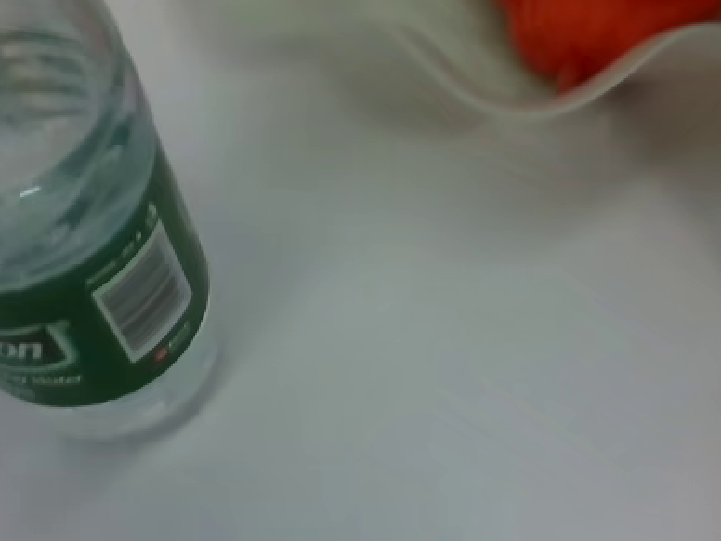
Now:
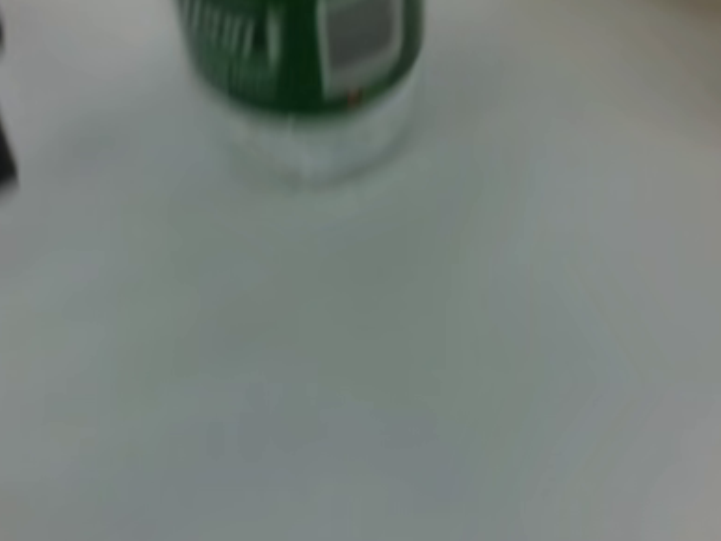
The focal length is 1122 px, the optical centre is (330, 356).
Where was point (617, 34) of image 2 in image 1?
[382, 182]
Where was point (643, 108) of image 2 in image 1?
[435, 246]
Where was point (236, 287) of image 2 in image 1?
out of view
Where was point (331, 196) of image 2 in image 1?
[177, 446]
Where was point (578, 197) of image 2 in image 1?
[411, 357]
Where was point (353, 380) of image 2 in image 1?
out of view
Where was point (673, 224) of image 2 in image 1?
[507, 350]
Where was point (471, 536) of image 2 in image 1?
out of view
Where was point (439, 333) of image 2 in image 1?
out of view
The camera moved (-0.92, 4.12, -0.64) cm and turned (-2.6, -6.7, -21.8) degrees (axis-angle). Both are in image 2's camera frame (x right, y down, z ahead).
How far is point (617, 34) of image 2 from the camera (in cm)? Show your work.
In image 1: (382, 182)
Lens distortion: small
Corrected for the turn = (382, 182) rotated by (2.6, 6.7, 21.8) degrees = (585, 185)
Parallax in y = 185 − 34 = 151 px
Pixels from centre = 185 − 356 = -171 px
Depth = (focal length × move down − pixels from centre × move ahead) ÷ parallax = (1122 × 4.12 − (-171) × (-0.64)) ÷ 151 = (4622.64 − 109.44) ÷ 151 = 4513.2 ÷ 151 = 29.9 cm
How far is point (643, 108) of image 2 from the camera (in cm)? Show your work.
In image 1: (435, 246)
Lens distortion: small
Corrected for the turn = (435, 246) rotated by (2.6, 6.7, 21.8) degrees = (611, 266)
Parallax in y = 266 − 108 = 158 px
Pixels from centre = 266 − 356 = -90 px
Depth = (focal length × move down − pixels from centre × move ahead) ÷ parallax = (1122 × 4.12 − (-90) × (-0.64)) ÷ 158 = (4622.64 − 57.6) ÷ 158 = 4565.04 ÷ 158 = 28.9 cm
